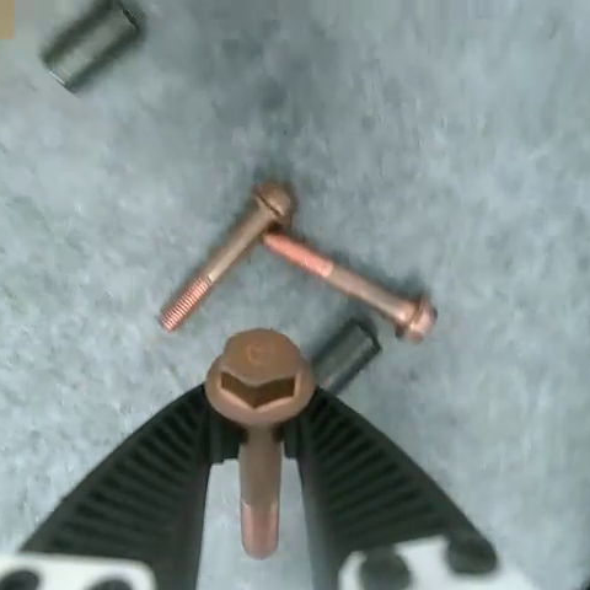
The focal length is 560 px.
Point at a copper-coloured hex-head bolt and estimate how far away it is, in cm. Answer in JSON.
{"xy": [274, 209], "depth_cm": 19.4}
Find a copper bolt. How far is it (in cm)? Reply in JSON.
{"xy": [414, 316], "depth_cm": 20.3}
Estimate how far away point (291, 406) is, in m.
0.107
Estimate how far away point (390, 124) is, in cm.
19.8
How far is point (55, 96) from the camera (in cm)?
19.0
